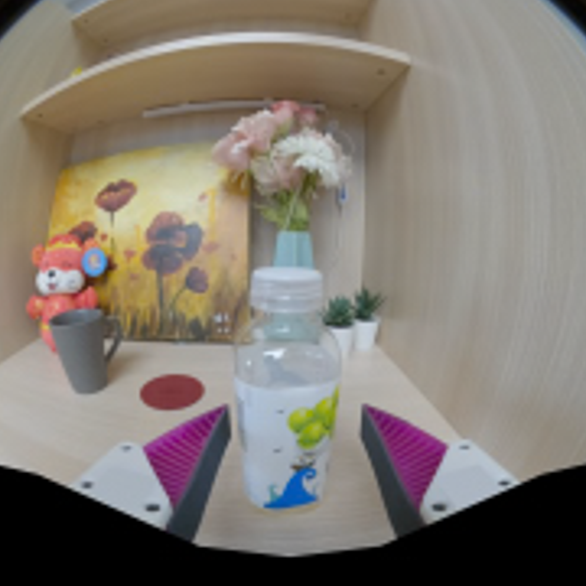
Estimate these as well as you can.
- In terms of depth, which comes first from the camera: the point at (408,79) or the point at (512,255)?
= point at (512,255)
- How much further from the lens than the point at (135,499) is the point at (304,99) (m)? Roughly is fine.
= 0.44
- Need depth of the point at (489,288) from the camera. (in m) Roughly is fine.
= 0.23
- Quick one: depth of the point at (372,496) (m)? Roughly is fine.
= 0.19
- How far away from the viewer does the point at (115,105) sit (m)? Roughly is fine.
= 0.41
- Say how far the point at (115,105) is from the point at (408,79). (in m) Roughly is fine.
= 0.57
